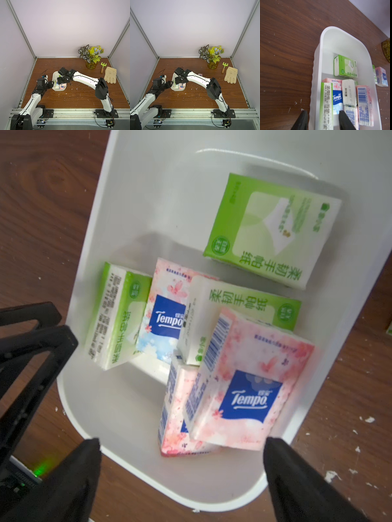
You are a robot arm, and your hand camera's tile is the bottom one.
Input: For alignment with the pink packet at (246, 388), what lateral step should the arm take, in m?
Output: 0.040 to the right
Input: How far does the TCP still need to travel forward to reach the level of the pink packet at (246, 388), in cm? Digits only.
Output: 3.9
